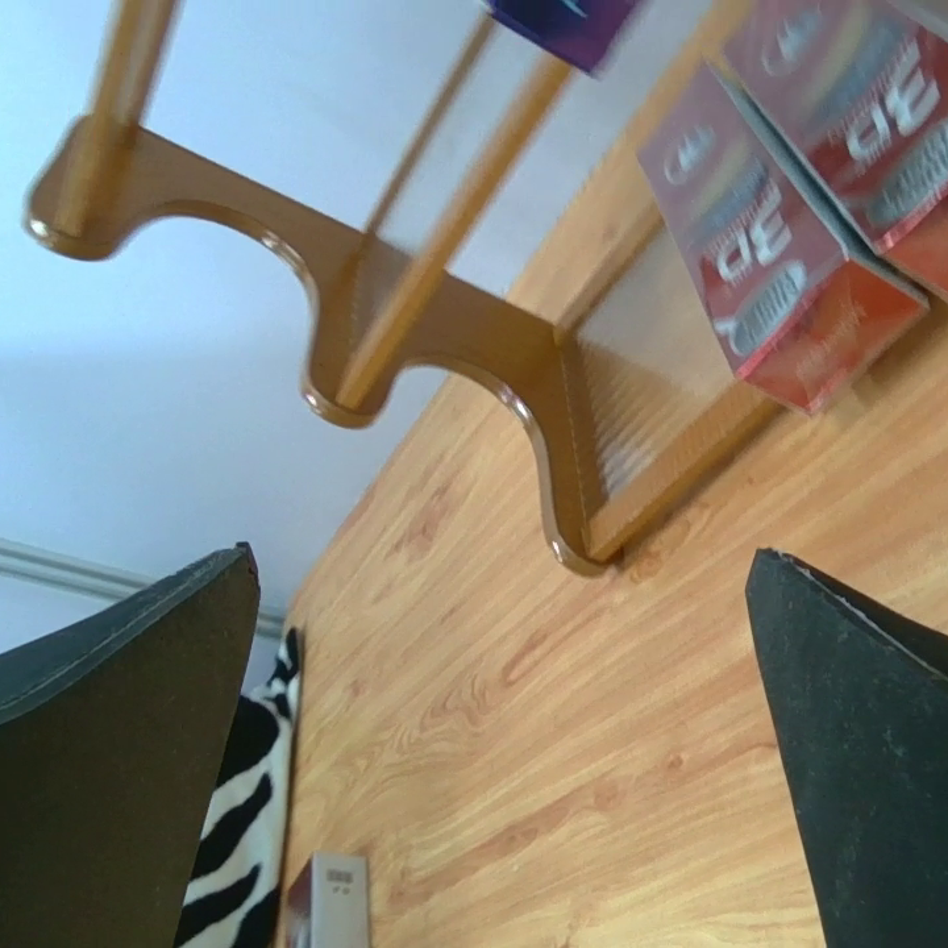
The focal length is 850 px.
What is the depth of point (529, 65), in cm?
29.4
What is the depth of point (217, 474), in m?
0.900
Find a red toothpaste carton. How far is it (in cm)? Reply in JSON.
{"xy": [807, 300], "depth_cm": 27.7}
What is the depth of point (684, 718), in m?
0.355
